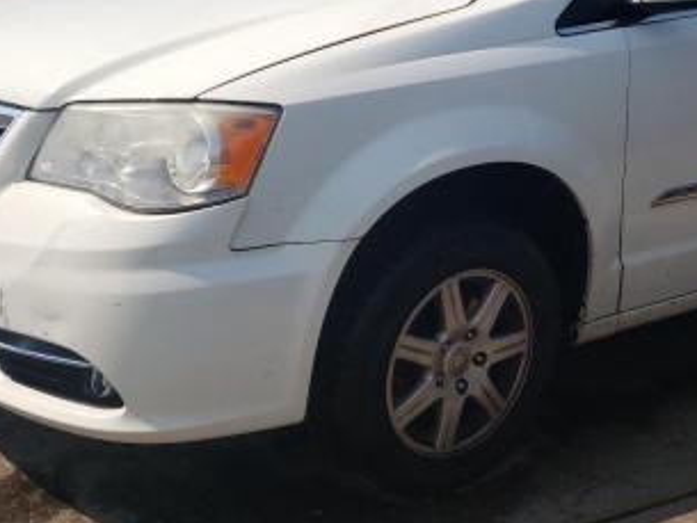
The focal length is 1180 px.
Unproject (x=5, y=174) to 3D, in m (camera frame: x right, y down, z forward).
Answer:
(-0.76, -0.20, 2.71)

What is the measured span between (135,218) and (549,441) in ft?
4.78

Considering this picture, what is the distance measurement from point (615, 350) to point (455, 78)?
159 centimetres

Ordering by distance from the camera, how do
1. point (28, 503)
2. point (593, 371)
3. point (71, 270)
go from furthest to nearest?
point (593, 371) → point (28, 503) → point (71, 270)

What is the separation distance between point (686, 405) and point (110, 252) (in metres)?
1.93

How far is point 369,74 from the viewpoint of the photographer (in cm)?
268

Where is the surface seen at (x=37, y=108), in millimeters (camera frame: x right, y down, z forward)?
(-691, -345, 2707)

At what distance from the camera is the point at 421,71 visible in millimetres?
2740

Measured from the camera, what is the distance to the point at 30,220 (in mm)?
2641

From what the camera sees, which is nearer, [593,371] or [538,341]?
[538,341]

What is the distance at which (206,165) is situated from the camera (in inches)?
101

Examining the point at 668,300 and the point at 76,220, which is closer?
the point at 76,220

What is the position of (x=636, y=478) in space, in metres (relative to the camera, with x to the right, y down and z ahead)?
(0.78, 0.59, 3.19)

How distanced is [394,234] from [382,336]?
0.24 meters

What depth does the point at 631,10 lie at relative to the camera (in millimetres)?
3046

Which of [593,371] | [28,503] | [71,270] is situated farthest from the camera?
[593,371]

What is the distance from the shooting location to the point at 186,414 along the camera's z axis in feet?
8.77

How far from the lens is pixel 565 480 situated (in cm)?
319

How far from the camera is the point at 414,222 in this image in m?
2.85

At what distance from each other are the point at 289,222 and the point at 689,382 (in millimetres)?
1758

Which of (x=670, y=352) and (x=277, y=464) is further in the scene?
(x=670, y=352)

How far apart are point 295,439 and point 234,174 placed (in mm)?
1098

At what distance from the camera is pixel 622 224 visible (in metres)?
3.16
